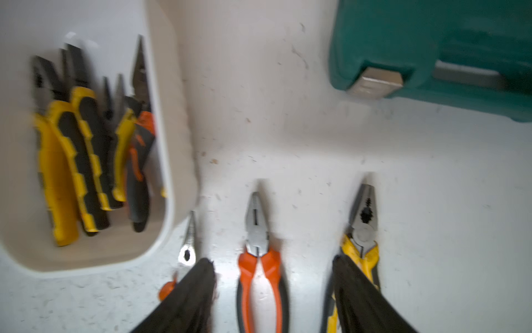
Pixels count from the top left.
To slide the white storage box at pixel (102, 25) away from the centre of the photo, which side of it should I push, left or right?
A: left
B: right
B
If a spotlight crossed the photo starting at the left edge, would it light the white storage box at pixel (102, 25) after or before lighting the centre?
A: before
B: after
A
